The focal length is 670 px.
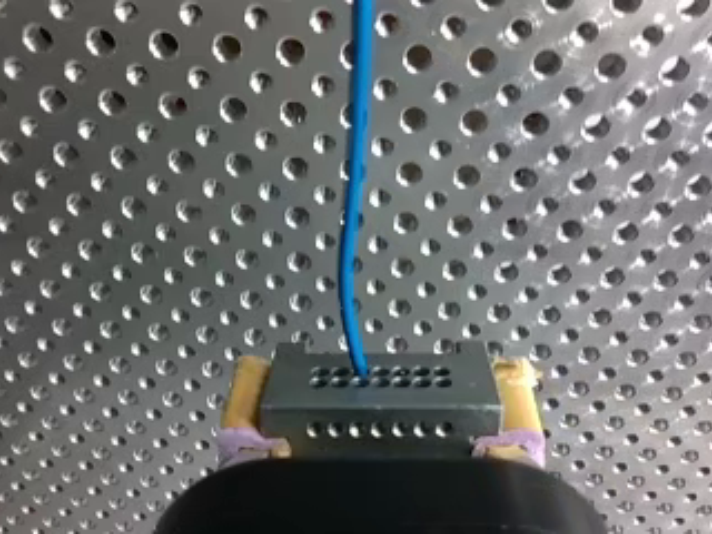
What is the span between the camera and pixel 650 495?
0.33 m

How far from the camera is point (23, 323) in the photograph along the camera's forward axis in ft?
0.94

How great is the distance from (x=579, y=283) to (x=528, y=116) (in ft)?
0.23

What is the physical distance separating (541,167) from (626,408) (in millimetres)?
126

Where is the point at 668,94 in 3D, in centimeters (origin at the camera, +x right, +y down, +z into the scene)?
(9.9, -5.5, 21.2)

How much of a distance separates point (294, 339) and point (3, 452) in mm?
165

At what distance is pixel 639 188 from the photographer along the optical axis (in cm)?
23.4

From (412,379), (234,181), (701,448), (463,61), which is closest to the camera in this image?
(412,379)

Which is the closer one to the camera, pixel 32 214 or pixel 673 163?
pixel 673 163

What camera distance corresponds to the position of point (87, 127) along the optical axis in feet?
0.77

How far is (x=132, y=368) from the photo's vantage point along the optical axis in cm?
29.2

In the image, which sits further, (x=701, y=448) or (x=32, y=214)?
(x=701, y=448)

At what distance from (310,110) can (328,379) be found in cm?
12.9

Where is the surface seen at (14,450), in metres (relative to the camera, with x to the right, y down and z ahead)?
(-0.165, 0.089, 0.328)

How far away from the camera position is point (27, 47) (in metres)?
0.22

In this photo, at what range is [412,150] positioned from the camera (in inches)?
8.99

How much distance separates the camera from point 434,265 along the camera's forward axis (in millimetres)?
254
